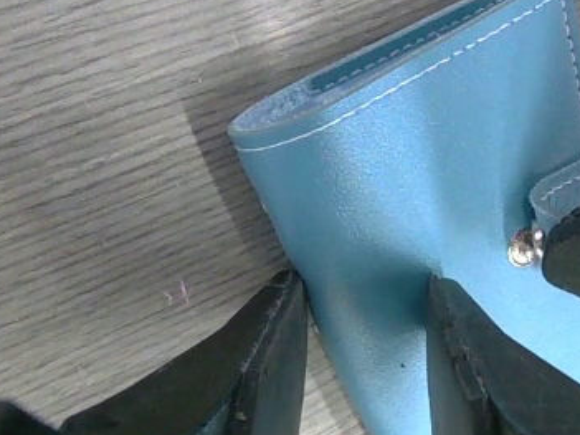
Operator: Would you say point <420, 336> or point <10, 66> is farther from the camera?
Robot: point <420, 336>
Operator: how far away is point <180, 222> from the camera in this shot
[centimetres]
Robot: 14.1cm
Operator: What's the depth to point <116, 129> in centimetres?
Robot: 13.1cm
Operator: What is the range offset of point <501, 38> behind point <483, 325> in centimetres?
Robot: 2.3cm
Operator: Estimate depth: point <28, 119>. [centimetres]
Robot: 12.6cm
